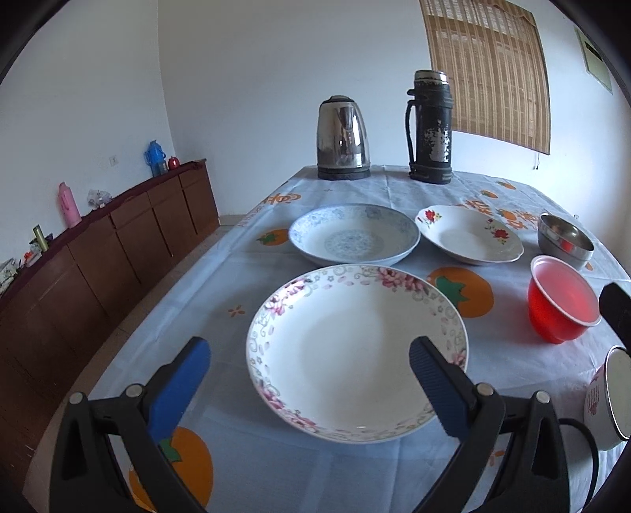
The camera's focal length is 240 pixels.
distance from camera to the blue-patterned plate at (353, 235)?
Somewhere near 35.3 centimeters.
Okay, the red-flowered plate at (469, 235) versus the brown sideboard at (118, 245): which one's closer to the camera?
The red-flowered plate is nearer the lens.
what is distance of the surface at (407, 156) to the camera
It's about 165.2 centimeters away.
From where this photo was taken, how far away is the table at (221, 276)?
Somewhere near 30.7 centimeters.
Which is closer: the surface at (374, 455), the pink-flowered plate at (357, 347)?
That would be the surface at (374, 455).
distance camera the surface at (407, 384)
Close to 15.7 centimeters.
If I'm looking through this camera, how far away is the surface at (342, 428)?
13.1 centimeters or so.
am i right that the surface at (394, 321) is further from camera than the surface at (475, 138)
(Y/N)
N
